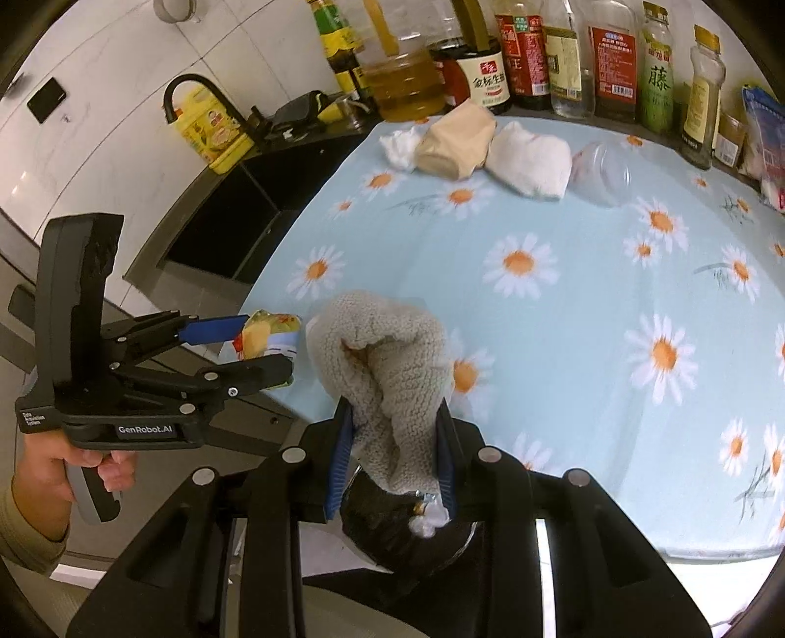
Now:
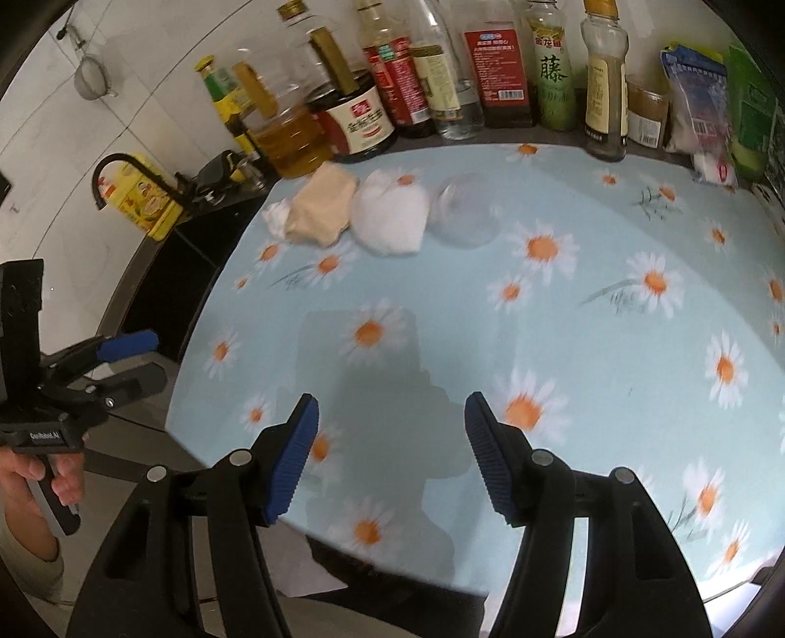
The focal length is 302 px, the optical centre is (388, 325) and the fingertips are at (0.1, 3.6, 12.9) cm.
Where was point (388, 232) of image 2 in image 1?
[538, 174]
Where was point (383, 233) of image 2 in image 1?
[532, 175]
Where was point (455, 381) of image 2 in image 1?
[608, 317]
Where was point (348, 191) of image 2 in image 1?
[486, 133]
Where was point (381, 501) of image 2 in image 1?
[537, 439]
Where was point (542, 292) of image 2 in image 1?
[667, 256]
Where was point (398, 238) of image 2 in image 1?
[546, 182]
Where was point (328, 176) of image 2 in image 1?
[472, 113]
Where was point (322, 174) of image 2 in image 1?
[464, 110]
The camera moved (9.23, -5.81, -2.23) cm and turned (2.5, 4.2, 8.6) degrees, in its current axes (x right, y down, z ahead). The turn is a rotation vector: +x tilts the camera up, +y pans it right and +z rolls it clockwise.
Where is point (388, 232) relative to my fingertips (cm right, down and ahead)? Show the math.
In image 1: (538, 174)
Lens distortion: too large to triangulate
Depth: about 24.8 cm
Right of the camera: about 0.0 cm
Down from the camera: about -7.9 cm
Offset = (right, down, depth) - fingertips = (0.0, -7.9, 24.8) - (0.1, 3.6, 12.9) = (-0.1, -11.5, 11.9) cm
Between the fingers? no
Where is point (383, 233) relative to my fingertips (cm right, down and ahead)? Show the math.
In image 1: (532, 175)
Lens distortion: too large to triangulate
Depth: about 25.0 cm
Right of the camera: about -0.5 cm
Down from the camera: about -7.8 cm
Offset = (right, down, depth) - fingertips = (-0.5, -7.8, 25.0) - (0.1, 3.6, 12.9) = (-0.6, -11.4, 12.1) cm
Between the fingers? no
